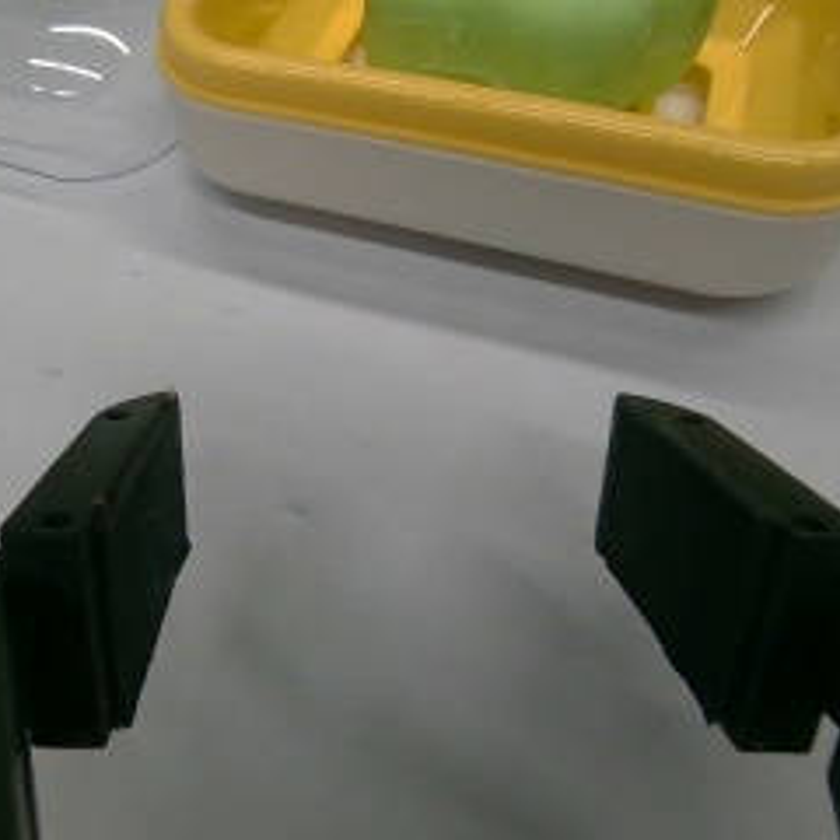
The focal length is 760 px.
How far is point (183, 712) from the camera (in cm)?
10.8
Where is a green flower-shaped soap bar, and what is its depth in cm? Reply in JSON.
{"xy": [589, 50], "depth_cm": 12.4}
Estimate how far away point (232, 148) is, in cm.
14.3
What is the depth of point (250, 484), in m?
0.127
